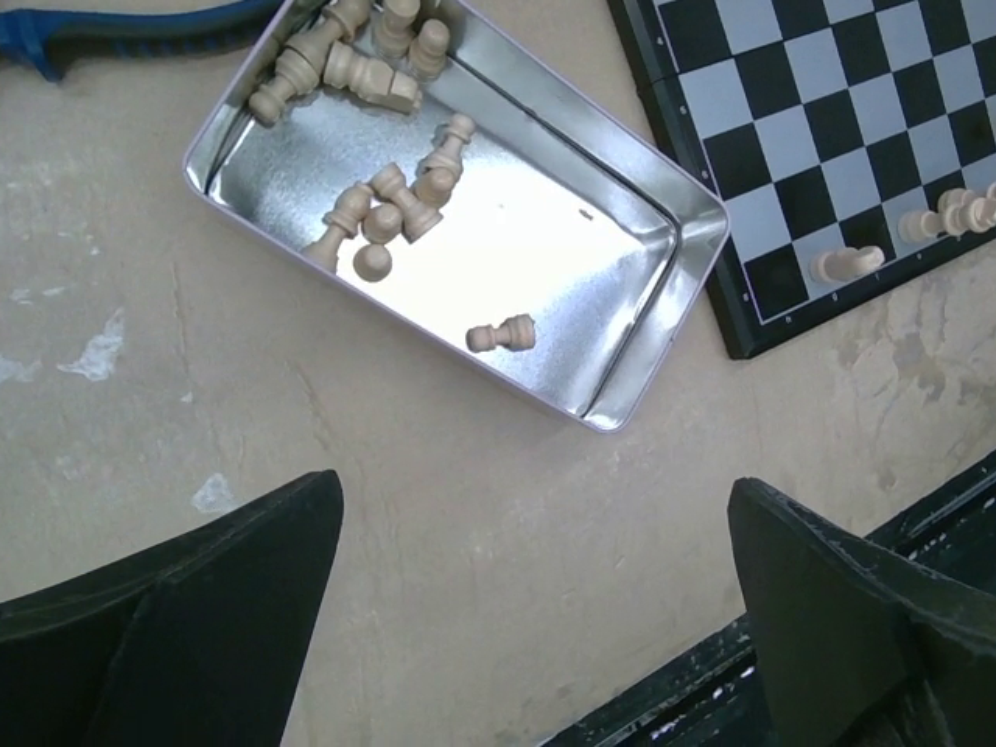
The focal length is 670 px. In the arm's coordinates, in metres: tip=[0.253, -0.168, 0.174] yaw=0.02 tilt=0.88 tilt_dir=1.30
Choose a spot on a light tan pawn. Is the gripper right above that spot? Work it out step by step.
Light tan pawn: at (511, 335)
Spot straight below the gripper: (428, 428)
Offset right in the image: about 0.035 m
Offset up in the image: about 0.042 m
Image right, in the arm's axes = (cos(yaw), sin(yaw)) = (cos(0.02), sin(0.02)) = (1.000, 0.020)
Image up, in the arm's axes = (-sin(yaw), cos(yaw)) = (-0.020, 1.000)
Move = offset right * image right + offset up * image up = 0.035 * (1.000, 0.020) + 0.042 * (-0.020, 1.000) = (0.034, 0.043) m
Goal = tip + move = (0.253, -0.168) + (0.034, 0.043) = (0.287, -0.125) m
Length of the move = sqrt(0.034^2 + 0.043^2) = 0.055 m
Lined up (within 0.02 m)? 0.055 >= 0.02, so no
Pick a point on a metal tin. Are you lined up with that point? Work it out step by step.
Metal tin: at (579, 237)
Spot straight below the gripper: (428, 428)
Offset right in the image: about 0.070 m
Offset up in the image: about 0.091 m
Image right, in the arm's axes = (cos(yaw), sin(yaw)) = (cos(0.02), sin(0.02)) = (1.000, 0.020)
Image up, in the arm's axes = (-sin(yaw), cos(yaw)) = (-0.020, 1.000)
Move = offset right * image right + offset up * image up = 0.070 * (1.000, 0.020) + 0.091 * (-0.020, 1.000) = (0.068, 0.092) m
Goal = tip + move = (0.253, -0.168) + (0.068, 0.092) = (0.321, -0.076) m
Length of the move = sqrt(0.068^2 + 0.092^2) = 0.114 m
Lined up (within 0.02 m)? 0.114 >= 0.02, so no
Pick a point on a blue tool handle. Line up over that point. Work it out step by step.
Blue tool handle: at (28, 31)
Spot straight below the gripper: (428, 428)
Offset right in the image: about -0.142 m
Offset up in the image: about 0.141 m
Image right, in the arm's axes = (cos(yaw), sin(yaw)) = (cos(0.02), sin(0.02)) = (1.000, 0.020)
Image up, in the arm's axes = (-sin(yaw), cos(yaw)) = (-0.020, 1.000)
Move = offset right * image right + offset up * image up = -0.142 * (1.000, 0.020) + 0.141 * (-0.020, 1.000) = (-0.145, 0.138) m
Goal = tip + move = (0.253, -0.168) + (-0.145, 0.138) = (0.108, -0.030) m
Length of the move = sqrt((-0.145)^2 + 0.138^2) = 0.200 m
Lined up to begin with (within 0.02 m)? 0.200 >= 0.02, so no
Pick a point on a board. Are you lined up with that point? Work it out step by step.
Board: at (827, 101)
Spot straight below the gripper: (428, 428)
Offset right in the image: about 0.200 m
Offset up in the image: about 0.168 m
Image right, in the arm's axes = (cos(yaw), sin(yaw)) = (cos(0.02), sin(0.02)) = (1.000, 0.020)
Image up, in the arm's axes = (-sin(yaw), cos(yaw)) = (-0.020, 1.000)
Move = offset right * image right + offset up * image up = 0.200 * (1.000, 0.020) + 0.168 * (-0.020, 1.000) = (0.197, 0.172) m
Goal = tip + move = (0.253, -0.168) + (0.197, 0.172) = (0.450, 0.004) m
Length of the move = sqrt(0.197^2 + 0.172^2) = 0.262 m
Lined up (within 0.02 m)? 0.262 >= 0.02, so no
